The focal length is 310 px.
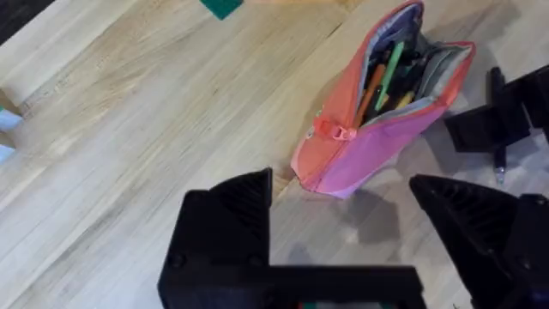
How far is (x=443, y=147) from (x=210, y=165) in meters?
0.280

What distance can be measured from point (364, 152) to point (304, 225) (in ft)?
0.360

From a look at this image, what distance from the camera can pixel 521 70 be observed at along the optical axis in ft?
1.296

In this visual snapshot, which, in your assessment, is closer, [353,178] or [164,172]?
[353,178]

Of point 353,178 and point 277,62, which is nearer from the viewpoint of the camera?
point 353,178

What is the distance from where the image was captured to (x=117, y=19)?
0.424 meters

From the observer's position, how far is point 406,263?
0.344m

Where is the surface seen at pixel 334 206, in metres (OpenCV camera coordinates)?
(0.072, 0.056, 0.360)

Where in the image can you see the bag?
(377, 112)

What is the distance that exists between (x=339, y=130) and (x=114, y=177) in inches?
10.57

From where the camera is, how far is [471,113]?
318 millimetres

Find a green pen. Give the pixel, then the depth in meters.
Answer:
(388, 73), 0.352 meters

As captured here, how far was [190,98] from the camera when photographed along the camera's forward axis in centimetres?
39.5

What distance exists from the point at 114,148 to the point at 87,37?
165mm

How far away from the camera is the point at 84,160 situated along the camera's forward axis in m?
0.379

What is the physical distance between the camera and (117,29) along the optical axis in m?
0.420

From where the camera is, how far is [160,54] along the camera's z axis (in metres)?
0.410

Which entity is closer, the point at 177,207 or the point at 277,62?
the point at 177,207

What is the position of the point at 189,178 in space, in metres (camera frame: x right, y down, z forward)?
(-0.098, 0.024, 0.371)
